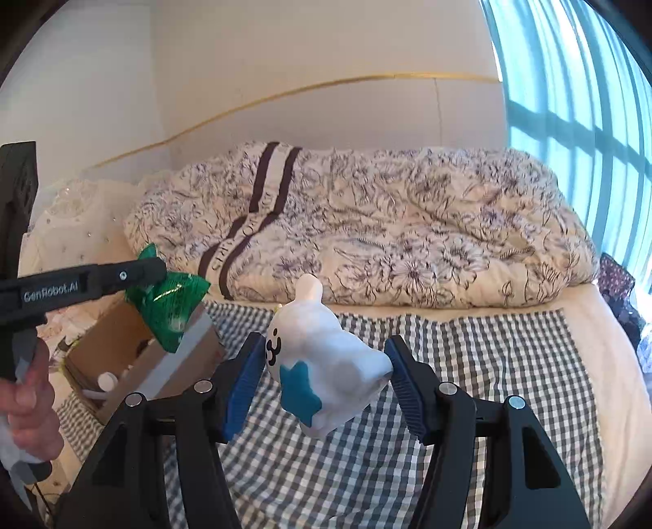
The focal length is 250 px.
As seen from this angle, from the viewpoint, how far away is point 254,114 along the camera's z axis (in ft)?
3.648

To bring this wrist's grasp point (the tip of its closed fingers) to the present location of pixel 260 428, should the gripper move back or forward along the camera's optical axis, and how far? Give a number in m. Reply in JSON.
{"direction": "forward", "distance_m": 0.174}

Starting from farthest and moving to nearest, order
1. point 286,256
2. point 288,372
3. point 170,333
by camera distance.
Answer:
point 286,256, point 170,333, point 288,372

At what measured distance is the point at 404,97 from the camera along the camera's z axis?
87.0 centimetres

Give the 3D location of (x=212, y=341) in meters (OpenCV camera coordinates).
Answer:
(-0.201, 0.121, 0.406)

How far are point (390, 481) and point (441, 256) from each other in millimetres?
406

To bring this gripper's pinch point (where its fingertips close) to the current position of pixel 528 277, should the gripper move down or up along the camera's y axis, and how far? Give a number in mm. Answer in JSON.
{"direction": "up", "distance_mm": 29}

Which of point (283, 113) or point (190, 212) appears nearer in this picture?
point (190, 212)

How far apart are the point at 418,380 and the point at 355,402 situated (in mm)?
26

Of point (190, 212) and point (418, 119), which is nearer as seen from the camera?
point (190, 212)

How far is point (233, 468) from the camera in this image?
0.800ft

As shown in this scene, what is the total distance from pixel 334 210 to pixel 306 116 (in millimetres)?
662

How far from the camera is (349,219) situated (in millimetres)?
692

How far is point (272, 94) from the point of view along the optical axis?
102.8cm

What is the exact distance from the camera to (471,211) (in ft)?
1.664

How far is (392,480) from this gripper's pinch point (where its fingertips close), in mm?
231

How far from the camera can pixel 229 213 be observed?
0.820 metres

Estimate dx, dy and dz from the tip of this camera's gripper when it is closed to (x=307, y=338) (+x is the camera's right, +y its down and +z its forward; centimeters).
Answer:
(-0.9, -1.0, -3.0)

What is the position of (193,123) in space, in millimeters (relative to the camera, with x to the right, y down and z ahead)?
(-840, -959, 1231)

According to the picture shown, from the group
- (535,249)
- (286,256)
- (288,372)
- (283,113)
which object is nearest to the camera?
(288,372)

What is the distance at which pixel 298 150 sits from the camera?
3.043 feet

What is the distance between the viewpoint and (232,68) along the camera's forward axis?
39.03 inches

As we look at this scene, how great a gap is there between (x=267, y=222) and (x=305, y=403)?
72.5cm

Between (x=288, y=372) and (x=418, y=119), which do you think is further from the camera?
(x=418, y=119)

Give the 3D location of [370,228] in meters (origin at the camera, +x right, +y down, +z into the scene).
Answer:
(0.113, -0.113, 0.626)

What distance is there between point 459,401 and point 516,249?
48.9 centimetres

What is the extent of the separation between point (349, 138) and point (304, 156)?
30.6 cm
